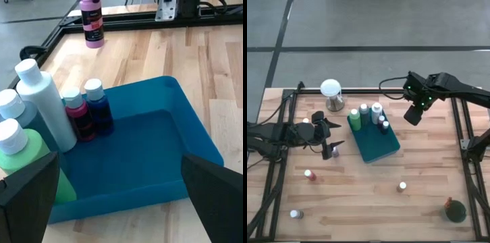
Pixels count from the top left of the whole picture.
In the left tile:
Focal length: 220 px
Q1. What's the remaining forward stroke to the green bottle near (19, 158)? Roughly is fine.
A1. 8 centimetres

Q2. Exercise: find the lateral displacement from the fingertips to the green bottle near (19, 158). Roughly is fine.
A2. 9 centimetres left

